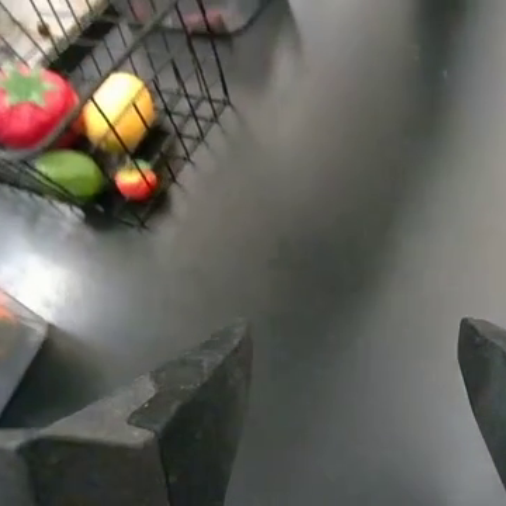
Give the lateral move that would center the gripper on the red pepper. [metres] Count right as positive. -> -0.235
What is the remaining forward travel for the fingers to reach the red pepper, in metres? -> 0.275
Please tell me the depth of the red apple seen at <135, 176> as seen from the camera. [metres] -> 0.382
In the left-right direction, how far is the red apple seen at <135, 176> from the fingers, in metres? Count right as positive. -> -0.163
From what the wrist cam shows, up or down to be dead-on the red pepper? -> up
